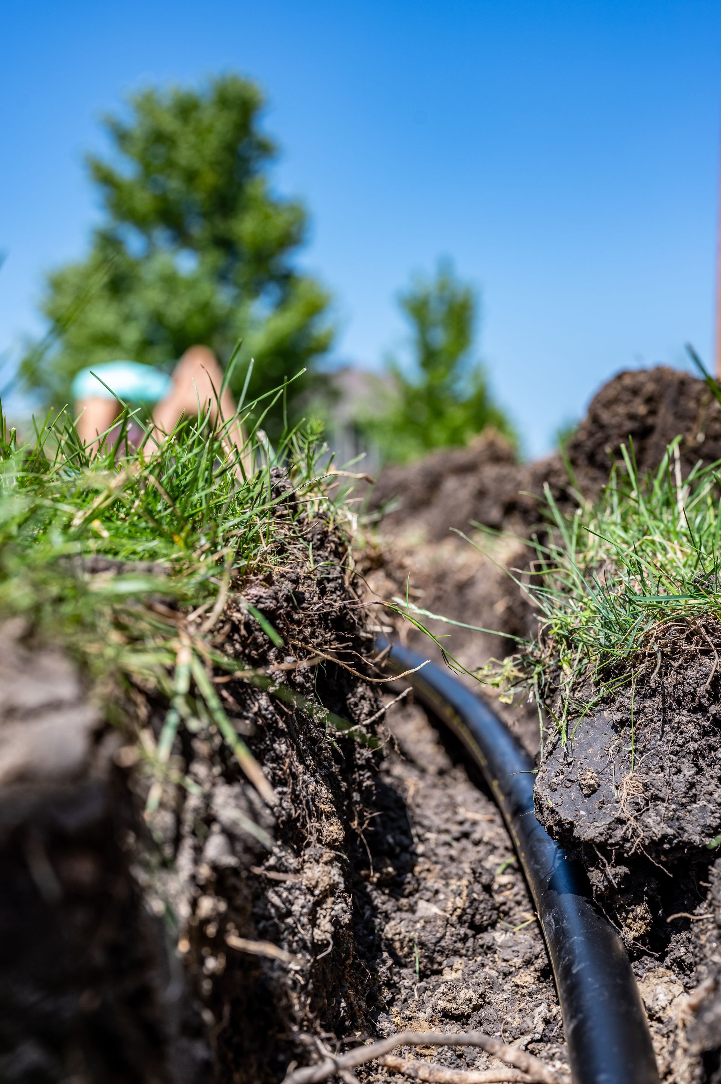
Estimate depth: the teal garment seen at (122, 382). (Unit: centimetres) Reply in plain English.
The teal garment seen at (122, 382) appears at a camera distance of 272.8cm.
